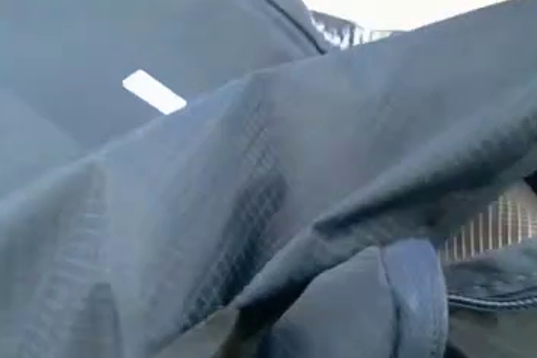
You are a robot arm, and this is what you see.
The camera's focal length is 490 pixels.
<question>What left-right and up-down translation of the end effector aligns it with the white label seen at (139, 83), leaving depth alone? Round it. Tell me briefly.</question>
<answer>Shift it 3 inches to the left and 2 inches up.</answer>
<question>how far forward must the claw go to be level with the white label seen at (139, 83)
Round it. Tell me briefly.</question>
<answer>Around 6 inches to go.</answer>
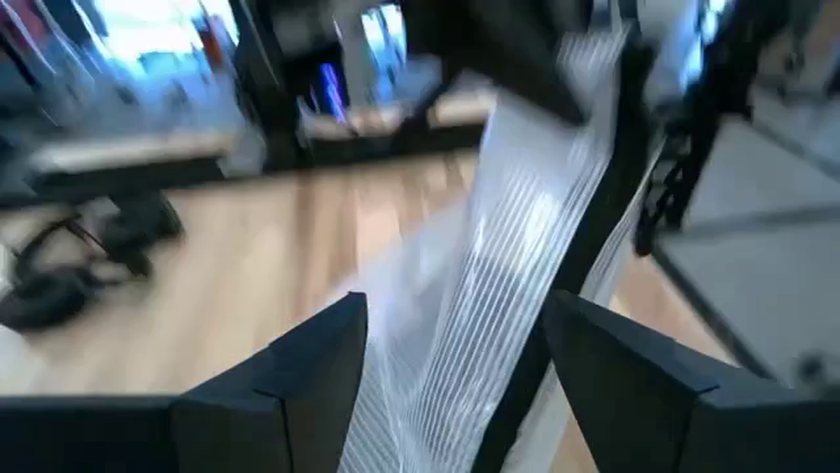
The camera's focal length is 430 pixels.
<question>how far forward must the claw go to be level with the ear cup seen at (47, 297)
Round it. Tell me briefly.</question>
<answer>Around 10 inches to go.</answer>
